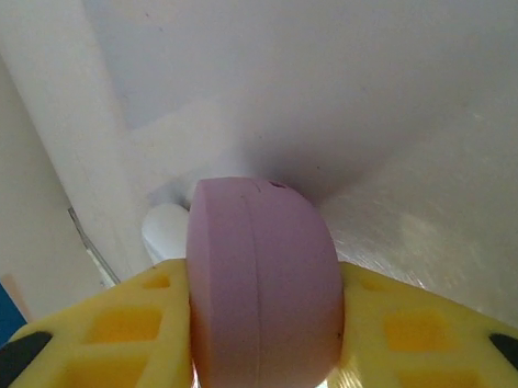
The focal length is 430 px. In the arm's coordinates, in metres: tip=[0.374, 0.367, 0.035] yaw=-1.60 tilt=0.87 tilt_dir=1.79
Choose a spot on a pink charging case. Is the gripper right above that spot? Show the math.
Pink charging case: at (266, 280)
Where the gripper would land: (334, 235)
Offset right in the image ≈ 0.008 m (measured parallel to the ground, though from here the point appears left of the landing spot)
Offset up in the image ≈ 0.020 m (measured parallel to the ground, though from here the point appears below the landing spot)
Image right, in the arm's axes = (cos(yaw), sin(yaw)) = (cos(-1.60), sin(-1.60)) = (-0.029, -1.000)
Image up, in the arm's axes = (-sin(yaw), cos(yaw)) = (1.000, -0.029)
Move = offset right × image right + offset up × image up = 0.008 × (-0.029, -1.000) + 0.020 × (1.000, -0.029) = (0.020, -0.009) m
Goal = tip + move = (0.374, 0.367) + (0.020, -0.009) = (0.394, 0.358) m
Length of the move = √(0.020² + (-0.009)²) = 0.022 m
Lined up (within 0.02 m)? 0.022 ≥ 0.02, so no
